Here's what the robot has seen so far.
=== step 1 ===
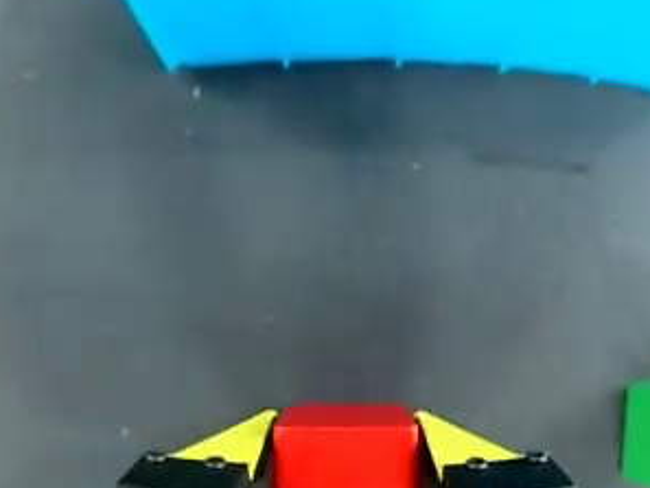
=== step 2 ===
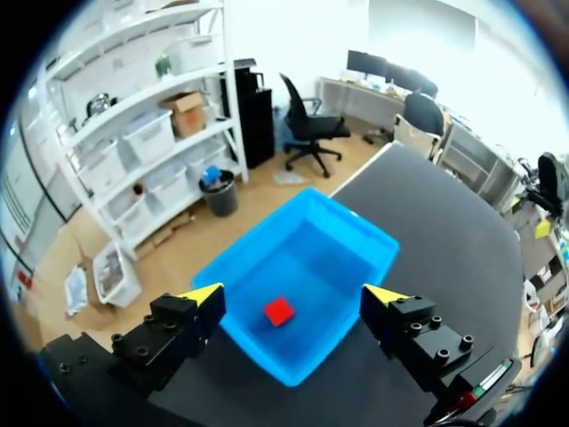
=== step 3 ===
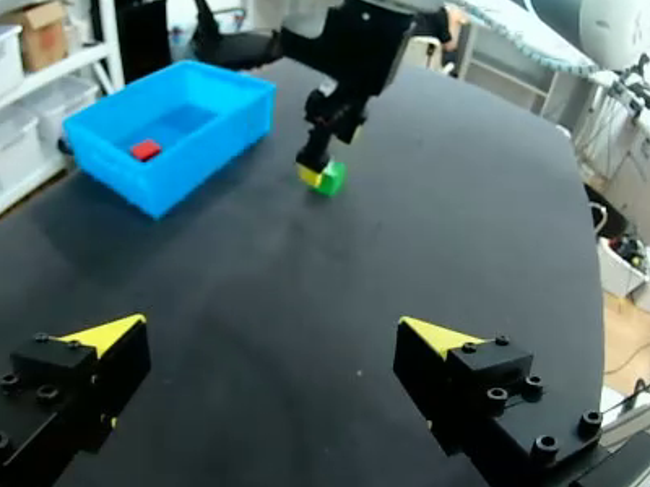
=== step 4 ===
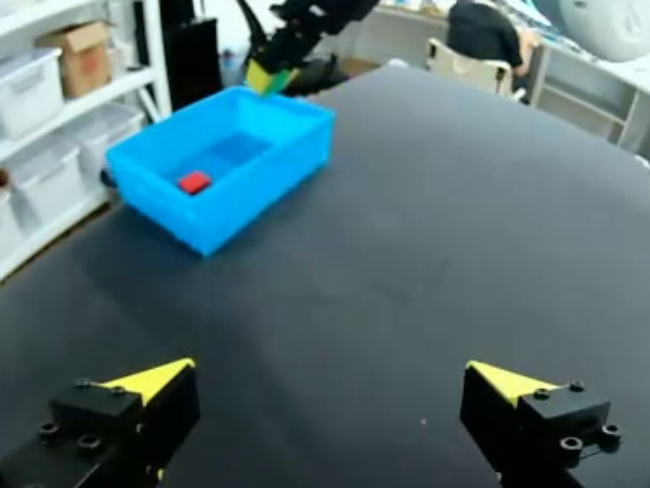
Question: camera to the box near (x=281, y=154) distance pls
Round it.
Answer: 38 centimetres

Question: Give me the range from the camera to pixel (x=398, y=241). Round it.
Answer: 37 centimetres

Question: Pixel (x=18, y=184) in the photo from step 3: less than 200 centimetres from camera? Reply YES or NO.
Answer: YES

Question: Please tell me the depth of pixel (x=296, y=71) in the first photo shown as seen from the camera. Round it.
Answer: 13 centimetres

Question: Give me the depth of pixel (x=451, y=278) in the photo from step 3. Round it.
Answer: 34 centimetres

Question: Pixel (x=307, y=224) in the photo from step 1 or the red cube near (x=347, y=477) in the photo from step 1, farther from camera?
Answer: pixel (x=307, y=224) in the photo from step 1

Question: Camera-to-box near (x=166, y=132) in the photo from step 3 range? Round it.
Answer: 42 centimetres

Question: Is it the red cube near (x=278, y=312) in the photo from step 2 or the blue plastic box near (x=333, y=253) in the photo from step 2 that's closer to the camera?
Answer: the red cube

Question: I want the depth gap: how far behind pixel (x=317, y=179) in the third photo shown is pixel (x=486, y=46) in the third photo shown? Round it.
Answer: 189 centimetres

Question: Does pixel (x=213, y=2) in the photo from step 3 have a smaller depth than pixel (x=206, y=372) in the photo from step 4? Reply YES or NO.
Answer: NO

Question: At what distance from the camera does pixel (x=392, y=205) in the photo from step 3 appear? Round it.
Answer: 40 centimetres

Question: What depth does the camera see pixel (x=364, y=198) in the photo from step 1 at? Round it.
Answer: 13 centimetres

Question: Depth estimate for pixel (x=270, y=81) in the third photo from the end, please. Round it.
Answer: 161 centimetres

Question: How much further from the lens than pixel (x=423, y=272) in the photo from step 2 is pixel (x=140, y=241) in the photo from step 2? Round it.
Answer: 71 centimetres

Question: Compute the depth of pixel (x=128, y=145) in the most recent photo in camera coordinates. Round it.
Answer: 37 centimetres

